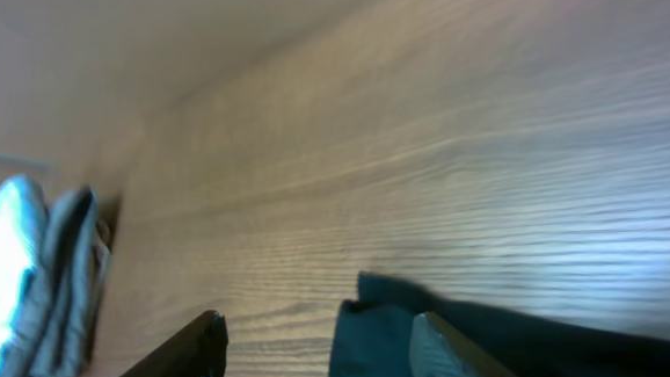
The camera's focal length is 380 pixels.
Ranking the spot at pixel [172, 198] and the spot at pixel [282, 137] by depth, the farther comes out as the spot at pixel [172, 198].
The z-distance from the camera to the spot at pixel [187, 48] is 39 cm.
The distance from the camera to the spot at pixel [490, 261] is 21 cm.
The image puts the spot at pixel [106, 176] at a depth of 59 cm.
Of the spot at pixel [56, 108] and the spot at pixel [21, 53], the one in front from the camera's view is the spot at pixel [21, 53].
The spot at pixel [172, 198] and the spot at pixel [56, 108] sit about 24 cm from each other.
